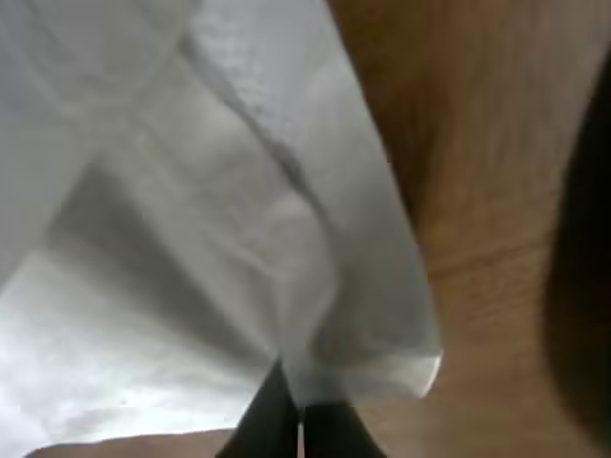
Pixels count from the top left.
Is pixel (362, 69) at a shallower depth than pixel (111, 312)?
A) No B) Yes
B) Yes
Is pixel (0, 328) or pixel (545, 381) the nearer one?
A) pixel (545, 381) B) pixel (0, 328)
A) pixel (545, 381)
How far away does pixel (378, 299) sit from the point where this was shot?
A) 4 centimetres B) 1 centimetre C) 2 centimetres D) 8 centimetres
D) 8 centimetres
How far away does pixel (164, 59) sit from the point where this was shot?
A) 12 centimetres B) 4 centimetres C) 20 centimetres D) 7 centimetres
D) 7 centimetres
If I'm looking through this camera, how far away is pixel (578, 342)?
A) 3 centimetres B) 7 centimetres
B) 7 centimetres
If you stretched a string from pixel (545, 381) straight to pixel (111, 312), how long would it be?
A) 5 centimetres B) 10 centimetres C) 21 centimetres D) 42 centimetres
B) 10 centimetres
